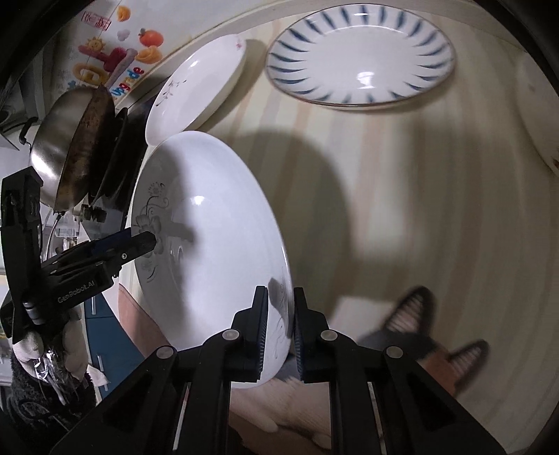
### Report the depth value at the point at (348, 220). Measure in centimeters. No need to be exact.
14

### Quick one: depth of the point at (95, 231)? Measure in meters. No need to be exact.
0.44

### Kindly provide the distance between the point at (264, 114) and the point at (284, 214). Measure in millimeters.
105

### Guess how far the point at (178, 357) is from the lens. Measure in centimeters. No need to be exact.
6

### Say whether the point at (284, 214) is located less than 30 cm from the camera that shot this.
yep

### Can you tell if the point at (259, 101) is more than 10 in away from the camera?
nope

